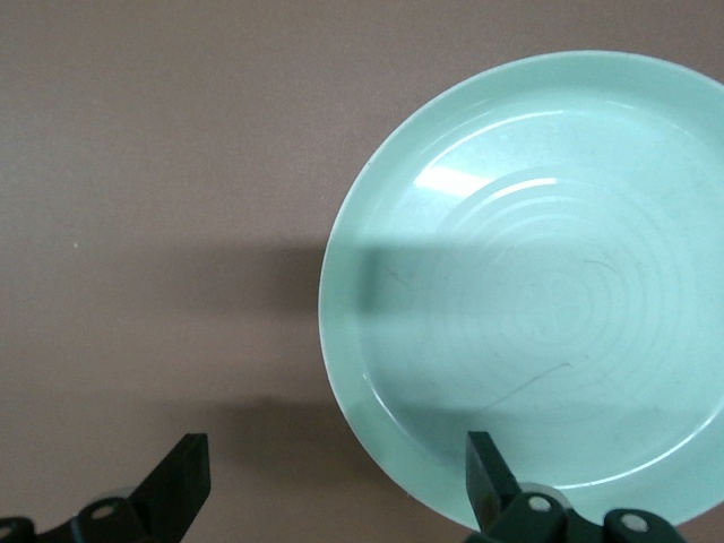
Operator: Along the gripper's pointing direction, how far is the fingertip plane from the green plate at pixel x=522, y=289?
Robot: approx. 0.017 m
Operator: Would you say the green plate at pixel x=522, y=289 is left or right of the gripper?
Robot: right
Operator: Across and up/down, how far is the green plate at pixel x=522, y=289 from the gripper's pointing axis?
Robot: 0.073 m to the right / 0.056 m up
